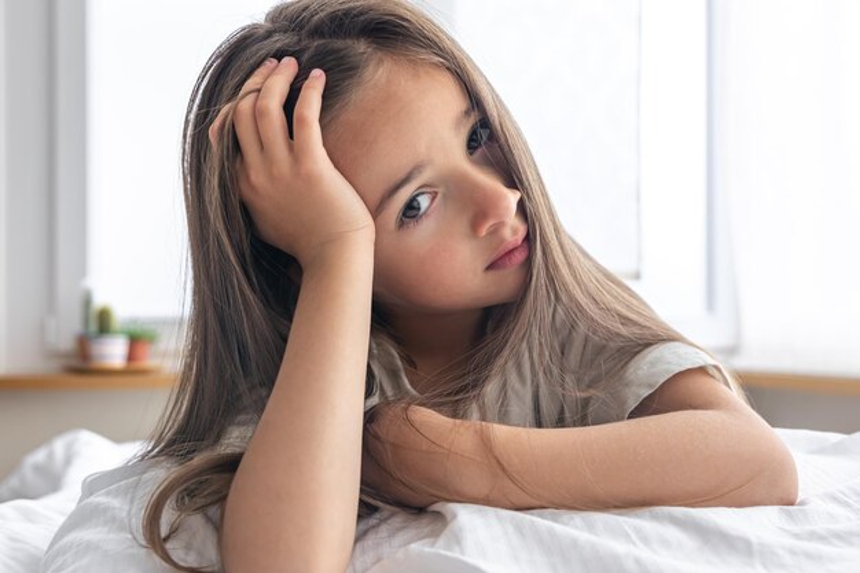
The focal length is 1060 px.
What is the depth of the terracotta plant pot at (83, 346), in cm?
238.9
